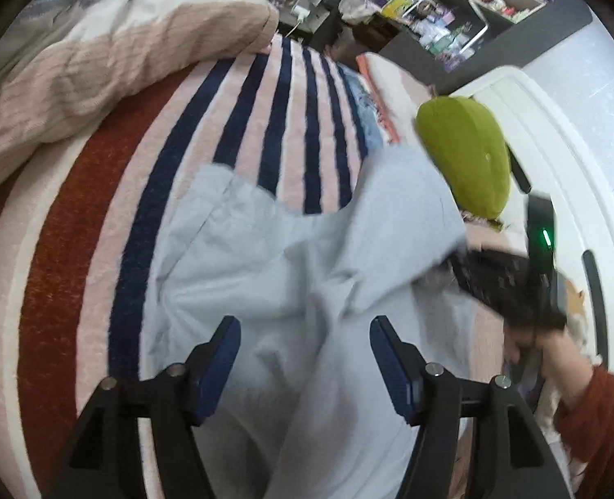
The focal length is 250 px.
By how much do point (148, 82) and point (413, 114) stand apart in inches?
27.55

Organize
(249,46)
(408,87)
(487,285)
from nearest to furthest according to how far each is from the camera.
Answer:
(487,285) → (249,46) → (408,87)

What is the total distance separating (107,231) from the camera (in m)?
0.195

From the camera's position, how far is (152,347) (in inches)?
7.28

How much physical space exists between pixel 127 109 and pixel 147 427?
390 millimetres

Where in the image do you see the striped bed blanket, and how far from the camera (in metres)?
(103, 245), 0.188 metres

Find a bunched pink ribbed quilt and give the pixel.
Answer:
(103, 73)

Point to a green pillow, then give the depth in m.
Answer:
(467, 158), 0.506 m

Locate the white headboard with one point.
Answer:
(573, 162)

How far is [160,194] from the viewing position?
245 millimetres

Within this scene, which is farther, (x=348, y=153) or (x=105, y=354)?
(x=348, y=153)

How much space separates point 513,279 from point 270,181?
13.21 inches

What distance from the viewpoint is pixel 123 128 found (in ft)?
0.778

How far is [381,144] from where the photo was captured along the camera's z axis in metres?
0.588

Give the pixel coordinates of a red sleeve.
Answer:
(594, 420)

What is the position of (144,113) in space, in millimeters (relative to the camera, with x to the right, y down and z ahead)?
(-232, -197, 263)

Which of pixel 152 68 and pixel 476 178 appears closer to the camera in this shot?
pixel 152 68

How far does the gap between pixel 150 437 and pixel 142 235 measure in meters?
0.202

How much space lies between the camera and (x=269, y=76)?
459mm

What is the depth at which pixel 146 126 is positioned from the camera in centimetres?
26.0

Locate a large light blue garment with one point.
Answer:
[291, 265]

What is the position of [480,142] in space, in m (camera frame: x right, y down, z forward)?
(0.435, -0.271, 0.477)

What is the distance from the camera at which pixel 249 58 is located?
1.476 ft
